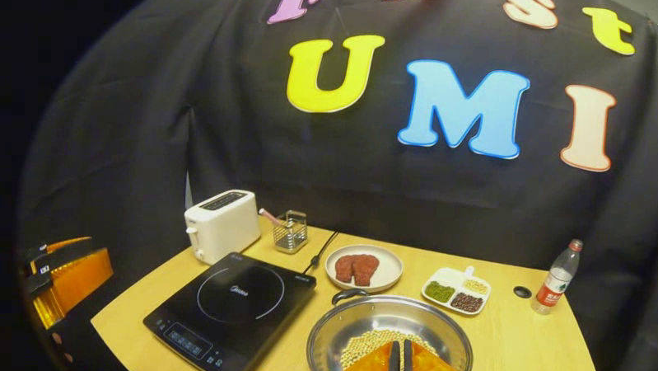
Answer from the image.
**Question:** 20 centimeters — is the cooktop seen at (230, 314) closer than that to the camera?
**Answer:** no

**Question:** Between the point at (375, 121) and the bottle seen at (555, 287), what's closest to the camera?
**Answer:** bottle seen at (555, 287)

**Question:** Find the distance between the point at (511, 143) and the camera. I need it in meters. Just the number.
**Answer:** 0.604

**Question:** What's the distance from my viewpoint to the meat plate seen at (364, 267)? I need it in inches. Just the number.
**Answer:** 26.1

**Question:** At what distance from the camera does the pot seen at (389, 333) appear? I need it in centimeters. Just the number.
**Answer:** 42.5

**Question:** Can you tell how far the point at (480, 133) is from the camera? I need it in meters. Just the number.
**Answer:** 0.642

